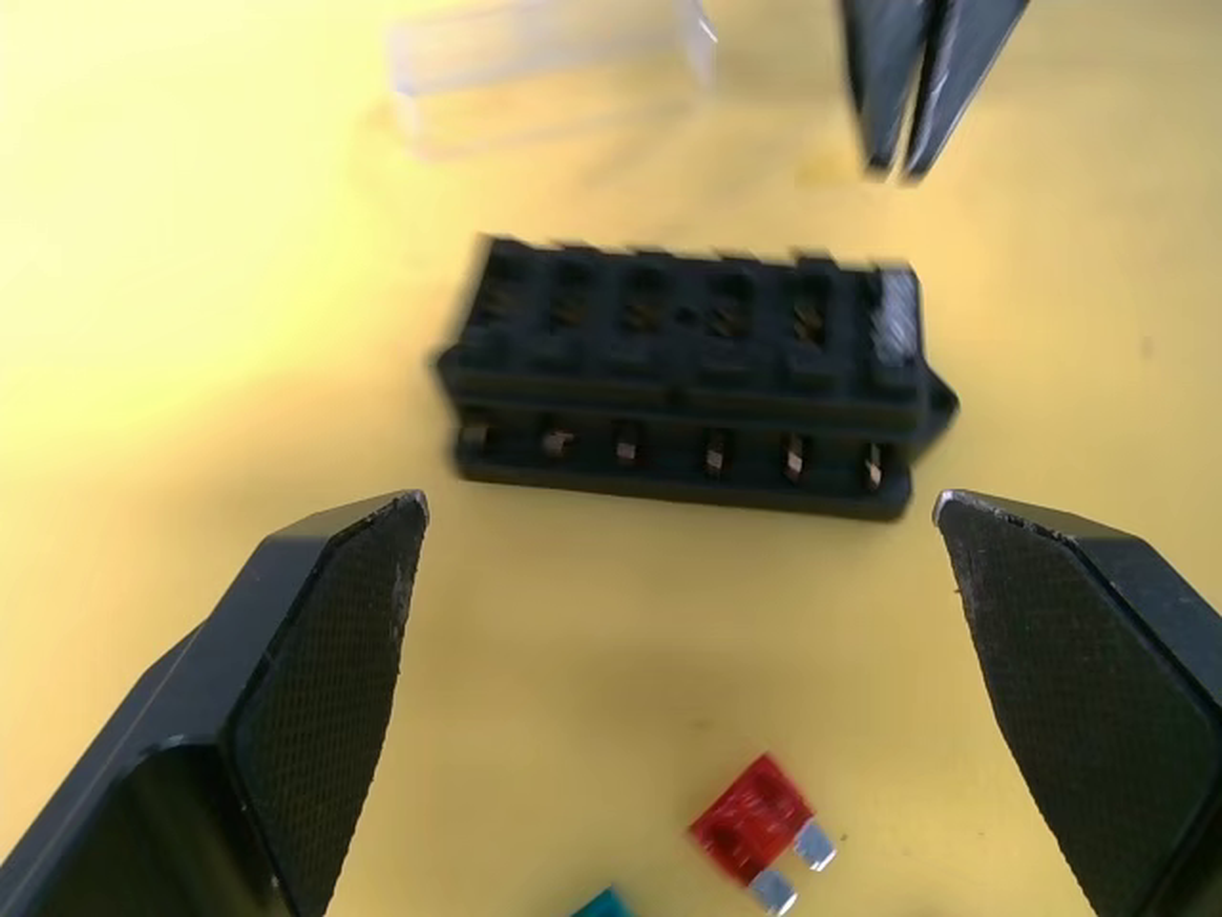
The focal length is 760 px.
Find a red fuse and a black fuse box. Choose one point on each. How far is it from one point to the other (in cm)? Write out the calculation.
Red fuse: pixel (760, 816), depth ≈ 12.9 cm
Black fuse box: pixel (732, 381), depth ≈ 14.4 cm
Offset in the image plane ≈ 7.7 cm
Depth offset = 14.4 - 12.9 = 1.5 cm
Total distance = √(offset in the image plane² + depth offset²) = √(7.7² + 1.5²) = 7.8 cm
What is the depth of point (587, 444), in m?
0.161
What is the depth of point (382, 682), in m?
0.086
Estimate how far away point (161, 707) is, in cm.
5.8
